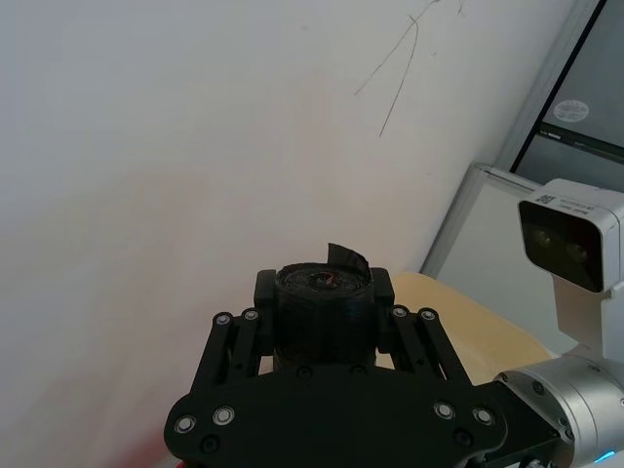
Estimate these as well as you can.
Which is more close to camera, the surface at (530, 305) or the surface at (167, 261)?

surface at (167, 261)

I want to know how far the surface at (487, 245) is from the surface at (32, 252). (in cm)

93.6

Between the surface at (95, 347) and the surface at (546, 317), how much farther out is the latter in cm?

70.1

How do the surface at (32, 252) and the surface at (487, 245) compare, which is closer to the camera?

surface at (32, 252)

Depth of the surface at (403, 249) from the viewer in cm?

76.9

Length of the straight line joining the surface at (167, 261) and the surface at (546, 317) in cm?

97.7

